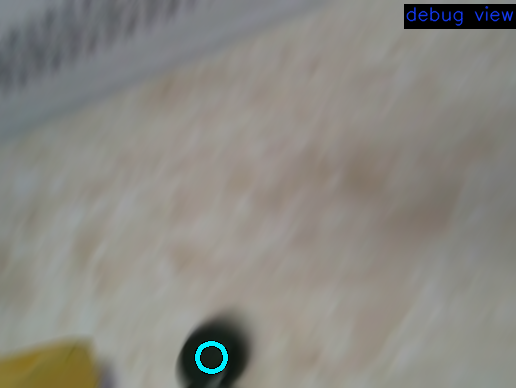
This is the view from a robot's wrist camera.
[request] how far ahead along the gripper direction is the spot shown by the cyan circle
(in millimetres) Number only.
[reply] 148
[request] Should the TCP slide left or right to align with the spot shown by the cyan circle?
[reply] left
